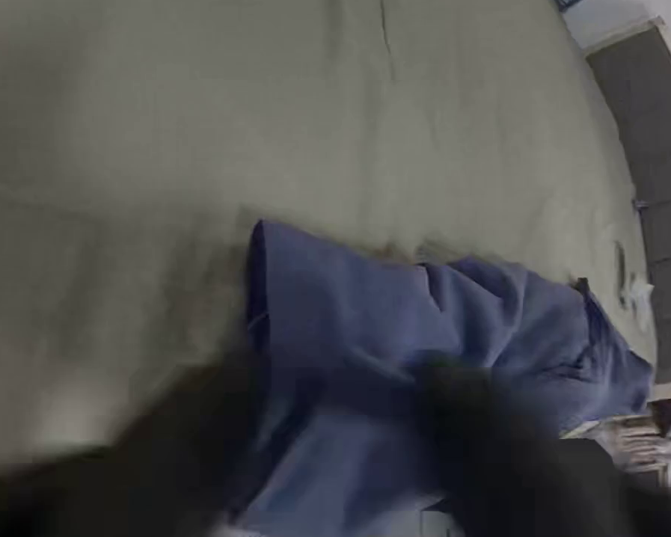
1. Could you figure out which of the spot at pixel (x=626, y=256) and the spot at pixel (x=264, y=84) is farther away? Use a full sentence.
For the spot at pixel (x=626, y=256) versus the spot at pixel (x=264, y=84), the deeper object is the spot at pixel (x=626, y=256).
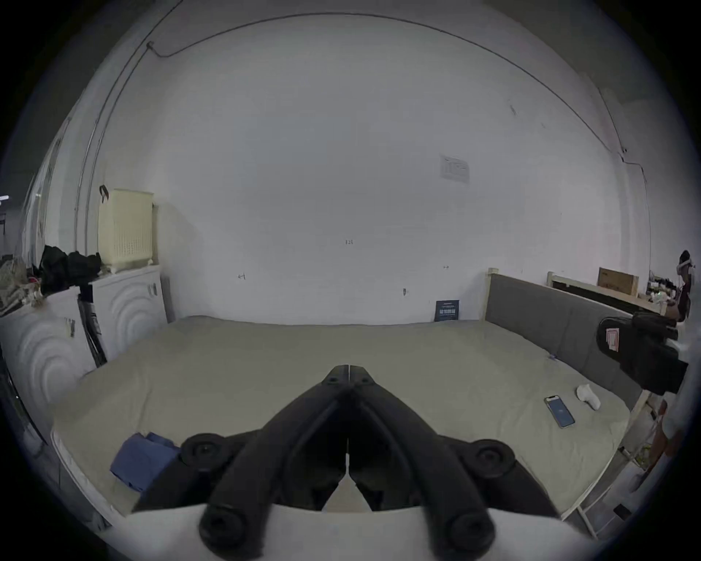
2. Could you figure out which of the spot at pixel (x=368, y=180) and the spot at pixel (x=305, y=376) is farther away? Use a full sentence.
For the spot at pixel (x=368, y=180) versus the spot at pixel (x=305, y=376), the deeper object is the spot at pixel (x=368, y=180).
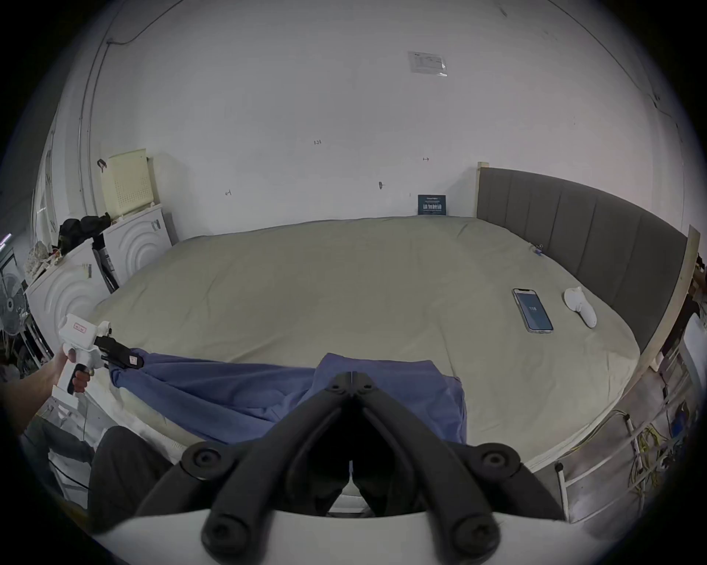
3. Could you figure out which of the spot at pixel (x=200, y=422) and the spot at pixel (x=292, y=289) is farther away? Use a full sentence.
For the spot at pixel (x=200, y=422) versus the spot at pixel (x=292, y=289), the deeper object is the spot at pixel (x=292, y=289).
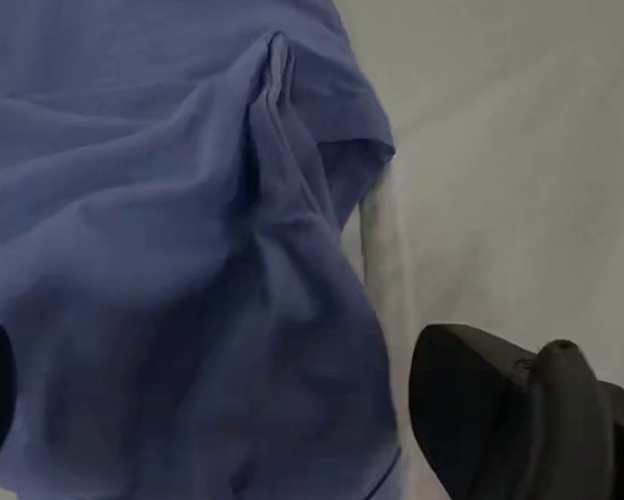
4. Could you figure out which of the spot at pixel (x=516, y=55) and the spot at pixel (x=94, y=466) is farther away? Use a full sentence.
For the spot at pixel (x=516, y=55) versus the spot at pixel (x=94, y=466), the deeper object is the spot at pixel (x=516, y=55).
